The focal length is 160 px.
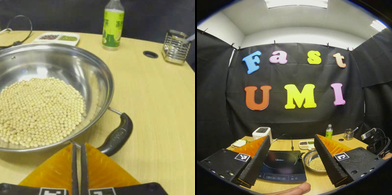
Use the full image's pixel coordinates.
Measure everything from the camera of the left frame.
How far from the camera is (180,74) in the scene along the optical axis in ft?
1.393

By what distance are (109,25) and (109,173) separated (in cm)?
46.8

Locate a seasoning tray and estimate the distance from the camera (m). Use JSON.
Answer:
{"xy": [57, 37], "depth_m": 0.531}

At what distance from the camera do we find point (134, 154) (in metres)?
0.223

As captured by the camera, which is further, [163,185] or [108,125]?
[108,125]

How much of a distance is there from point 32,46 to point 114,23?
0.274m

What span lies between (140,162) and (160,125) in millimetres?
95

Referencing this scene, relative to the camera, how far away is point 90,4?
2.050 feet

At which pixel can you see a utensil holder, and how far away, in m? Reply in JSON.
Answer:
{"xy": [176, 46], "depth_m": 0.440}

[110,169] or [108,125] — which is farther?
[108,125]

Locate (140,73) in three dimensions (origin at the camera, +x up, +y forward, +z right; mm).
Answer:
(70, 408, 118)

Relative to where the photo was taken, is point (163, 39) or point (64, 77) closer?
point (64, 77)

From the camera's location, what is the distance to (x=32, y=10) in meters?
0.630

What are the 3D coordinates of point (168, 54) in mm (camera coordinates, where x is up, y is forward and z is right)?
(156, 467, 244)

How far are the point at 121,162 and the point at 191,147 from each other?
0.451 feet

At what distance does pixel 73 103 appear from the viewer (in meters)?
0.269

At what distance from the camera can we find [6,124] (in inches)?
8.52

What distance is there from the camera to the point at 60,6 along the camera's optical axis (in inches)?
24.85

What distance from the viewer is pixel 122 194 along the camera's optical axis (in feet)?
0.225

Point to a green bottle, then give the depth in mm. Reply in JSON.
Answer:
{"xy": [113, 24], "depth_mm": 434}
